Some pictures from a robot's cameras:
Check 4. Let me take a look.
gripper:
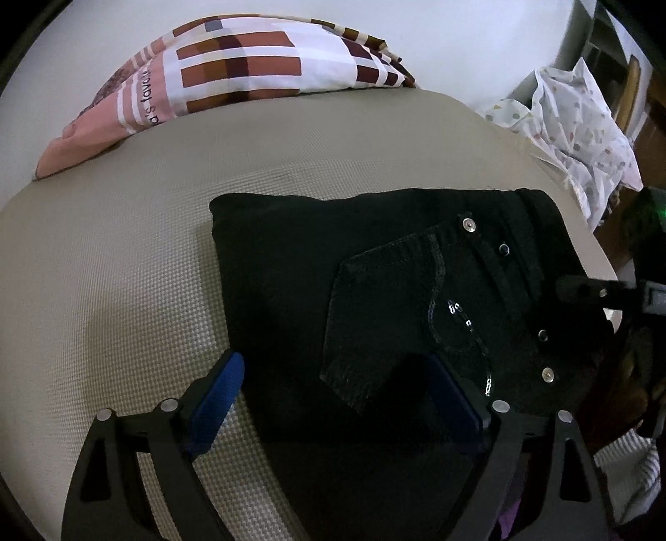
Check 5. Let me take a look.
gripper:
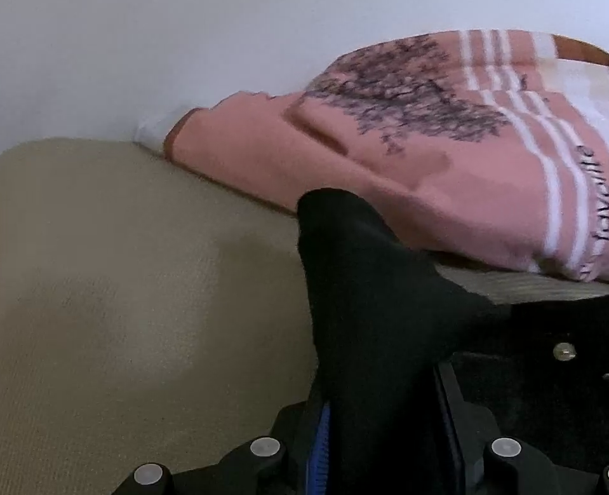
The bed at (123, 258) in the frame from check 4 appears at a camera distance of 15.9 cm.
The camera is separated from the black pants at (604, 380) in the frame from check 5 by 13.1 cm.
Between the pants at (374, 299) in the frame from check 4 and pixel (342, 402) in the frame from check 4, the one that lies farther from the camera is the pants at (374, 299) in the frame from check 4.
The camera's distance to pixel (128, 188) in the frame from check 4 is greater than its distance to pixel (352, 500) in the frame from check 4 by 11.6 cm.
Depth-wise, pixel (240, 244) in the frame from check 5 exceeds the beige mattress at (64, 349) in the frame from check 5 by 7.3 cm.
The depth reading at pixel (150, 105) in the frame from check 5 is 43.9 cm.
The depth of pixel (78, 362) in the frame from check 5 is 18.9 cm.
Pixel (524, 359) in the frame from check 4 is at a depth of 12.1 cm.
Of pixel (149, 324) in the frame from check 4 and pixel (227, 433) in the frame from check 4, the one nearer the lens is pixel (227, 433) in the frame from check 4.
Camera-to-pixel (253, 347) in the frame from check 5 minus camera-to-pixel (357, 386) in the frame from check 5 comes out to 10.6 cm.
